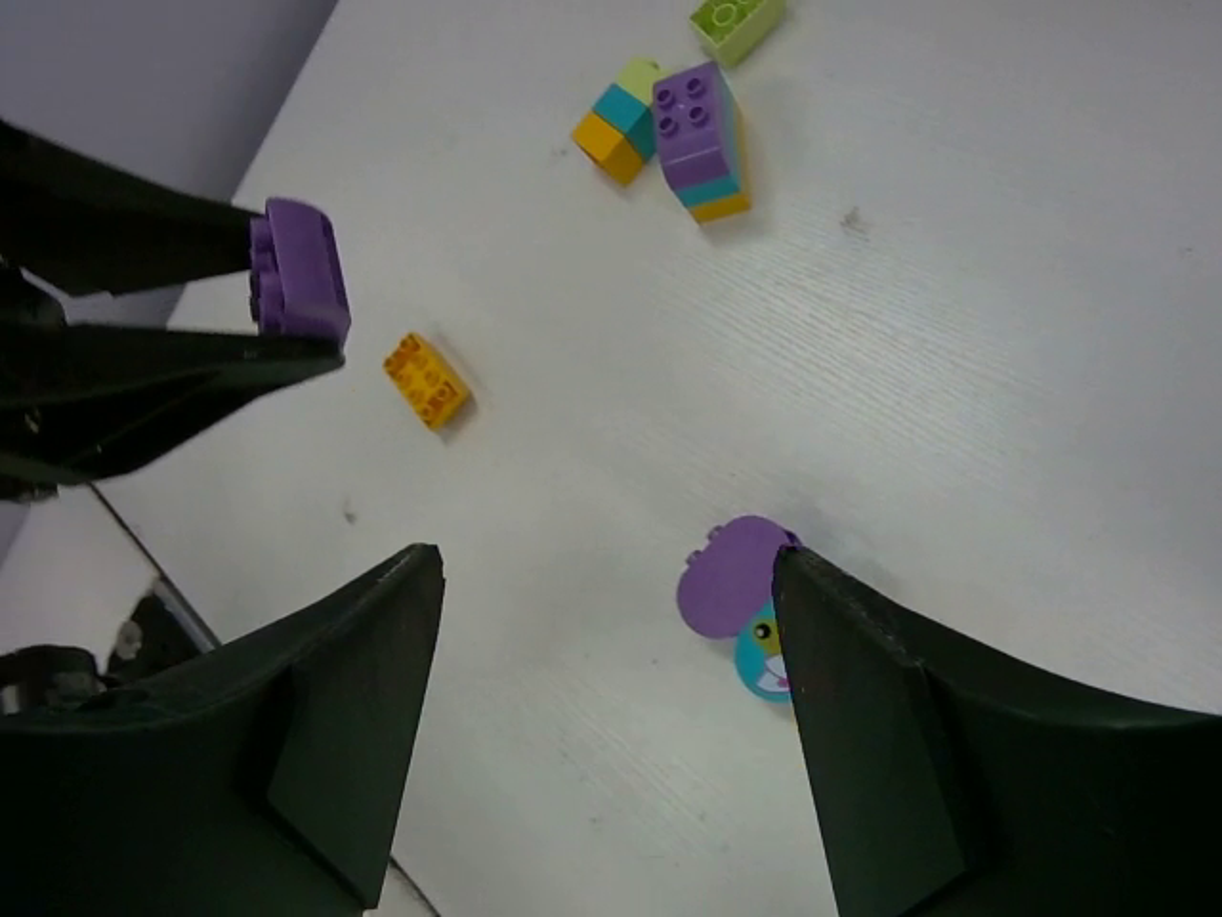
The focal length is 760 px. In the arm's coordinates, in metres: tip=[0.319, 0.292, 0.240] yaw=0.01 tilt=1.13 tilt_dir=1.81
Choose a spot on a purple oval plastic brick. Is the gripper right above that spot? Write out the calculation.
Purple oval plastic brick: pixel (728, 577)
Spot straight below the gripper: (830, 595)
Offset right in the picture ≈ -0.040 m
Offset up in the picture ≈ 0.008 m
Picture right, in the arm's axes = (cos(yaw), sin(yaw)) = (cos(0.01), sin(0.01)) = (1.000, 0.010)
Picture up, in the arm's axes = (-sin(yaw), cos(yaw)) = (-0.010, 1.000)
Move = offset right · picture right + offset up · picture up = -0.040 · (1.000, 0.010) + 0.008 · (-0.010, 1.000) = (-0.040, 0.008) m
Goal = tip + move = (0.319, 0.292) + (-0.040, 0.008) = (0.279, 0.300) m
Distance to move = √((-0.040)² + 0.008²) = 0.041 m
Lined up (within 0.02 m)? 0.041 ≥ 0.02, so no
